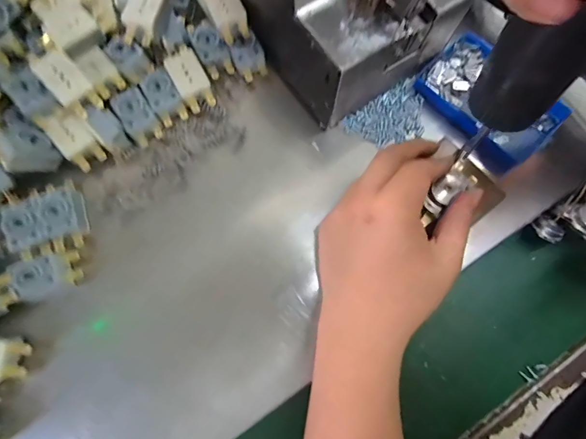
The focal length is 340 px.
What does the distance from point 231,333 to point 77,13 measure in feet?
1.095

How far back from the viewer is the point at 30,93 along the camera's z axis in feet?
0.855

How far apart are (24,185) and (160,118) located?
0.409ft

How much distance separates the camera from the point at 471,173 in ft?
0.836

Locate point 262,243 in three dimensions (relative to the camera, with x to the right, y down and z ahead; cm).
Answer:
(-4.1, 3.2, 45.1)

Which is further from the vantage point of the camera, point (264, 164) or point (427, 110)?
point (264, 164)

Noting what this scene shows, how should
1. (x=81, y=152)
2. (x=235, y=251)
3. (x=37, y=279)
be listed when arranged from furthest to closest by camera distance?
(x=235, y=251)
(x=81, y=152)
(x=37, y=279)

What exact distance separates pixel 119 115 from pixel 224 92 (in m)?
0.088

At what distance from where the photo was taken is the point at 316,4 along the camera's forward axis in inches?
9.04

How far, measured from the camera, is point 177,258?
401 mm

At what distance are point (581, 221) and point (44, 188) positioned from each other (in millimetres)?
428

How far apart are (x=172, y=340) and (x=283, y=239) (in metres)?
0.186

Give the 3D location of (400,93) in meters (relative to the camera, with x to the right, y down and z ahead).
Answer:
(0.095, -0.111, 0.300)

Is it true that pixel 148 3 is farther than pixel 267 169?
No

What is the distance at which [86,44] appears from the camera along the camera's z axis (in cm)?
28.4

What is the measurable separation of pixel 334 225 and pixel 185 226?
0.802 feet

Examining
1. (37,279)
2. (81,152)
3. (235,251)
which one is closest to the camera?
(37,279)

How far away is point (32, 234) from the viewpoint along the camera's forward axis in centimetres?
25.6

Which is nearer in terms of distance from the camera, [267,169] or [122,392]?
[122,392]

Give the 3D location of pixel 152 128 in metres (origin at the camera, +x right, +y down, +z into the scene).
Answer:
(-0.119, -0.077, 0.285)

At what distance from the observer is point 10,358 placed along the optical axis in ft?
0.771

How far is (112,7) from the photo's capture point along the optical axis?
0.301 metres

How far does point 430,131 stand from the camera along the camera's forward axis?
0.964ft
